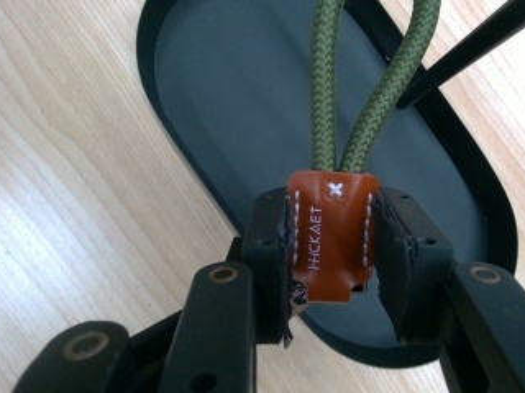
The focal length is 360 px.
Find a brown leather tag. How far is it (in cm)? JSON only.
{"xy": [332, 195], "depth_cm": 8.4}
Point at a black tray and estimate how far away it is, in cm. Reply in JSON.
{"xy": [223, 48], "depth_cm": 24.2}
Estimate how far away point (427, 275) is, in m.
0.071
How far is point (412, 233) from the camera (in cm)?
7.4
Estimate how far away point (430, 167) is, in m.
0.248
